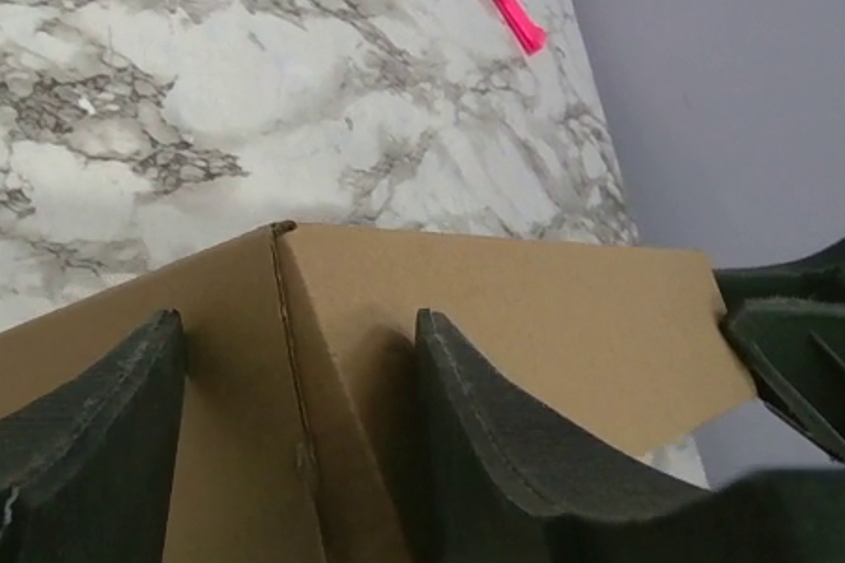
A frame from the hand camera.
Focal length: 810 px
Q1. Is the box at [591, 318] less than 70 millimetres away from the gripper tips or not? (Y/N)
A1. N.

